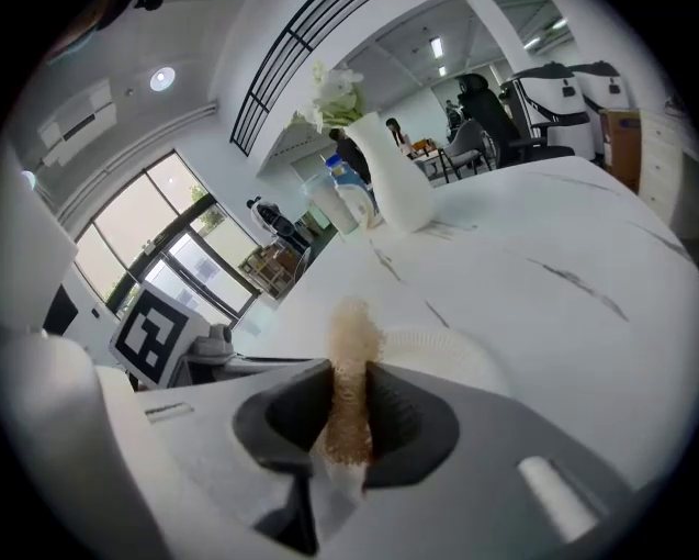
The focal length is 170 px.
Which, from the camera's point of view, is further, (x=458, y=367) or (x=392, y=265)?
(x=392, y=265)

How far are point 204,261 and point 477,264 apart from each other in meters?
4.50

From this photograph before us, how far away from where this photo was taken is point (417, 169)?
221 millimetres

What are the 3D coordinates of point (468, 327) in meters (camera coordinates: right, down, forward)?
(0.103, 0.042, 0.123)

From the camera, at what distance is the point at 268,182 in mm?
3759

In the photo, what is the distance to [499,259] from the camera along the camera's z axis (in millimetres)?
141

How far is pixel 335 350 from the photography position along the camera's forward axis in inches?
3.67

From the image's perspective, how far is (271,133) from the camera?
8.271 feet

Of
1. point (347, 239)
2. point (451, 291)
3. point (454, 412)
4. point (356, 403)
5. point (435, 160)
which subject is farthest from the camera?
point (435, 160)

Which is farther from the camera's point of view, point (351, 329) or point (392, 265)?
point (392, 265)

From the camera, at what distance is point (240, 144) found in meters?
3.07

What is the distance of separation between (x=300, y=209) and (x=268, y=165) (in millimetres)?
1530

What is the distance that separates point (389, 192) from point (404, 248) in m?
0.09

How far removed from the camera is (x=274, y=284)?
9.308ft

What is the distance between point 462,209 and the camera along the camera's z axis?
0.24m

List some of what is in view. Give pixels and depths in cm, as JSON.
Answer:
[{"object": "plate", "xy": [447, 349], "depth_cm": 11.6}, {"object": "tan loofah scrubber", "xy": [350, 372], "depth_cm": 8.8}]

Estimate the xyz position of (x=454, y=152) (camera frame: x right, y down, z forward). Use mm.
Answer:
(1026, -1250, 1206)

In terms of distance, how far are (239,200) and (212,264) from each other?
64.70 inches
